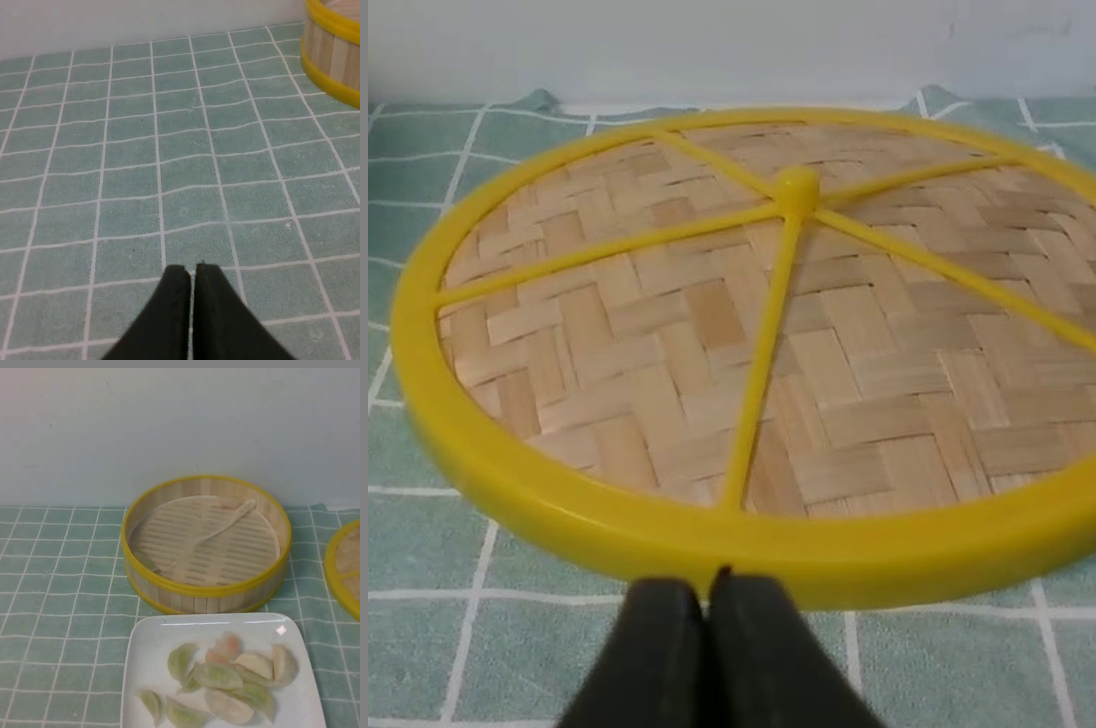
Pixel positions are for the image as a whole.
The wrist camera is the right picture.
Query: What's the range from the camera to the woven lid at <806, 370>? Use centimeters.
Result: Around 37.2 cm.
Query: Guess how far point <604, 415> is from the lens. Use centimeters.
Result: Around 36.1 cm.
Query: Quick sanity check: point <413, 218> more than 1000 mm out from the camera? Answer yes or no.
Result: No.
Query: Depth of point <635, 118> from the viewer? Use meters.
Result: Around 0.576 m.
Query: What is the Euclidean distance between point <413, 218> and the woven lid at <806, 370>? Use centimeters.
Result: Around 19.9 cm.
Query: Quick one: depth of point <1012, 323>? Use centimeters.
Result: Around 39.3 cm.
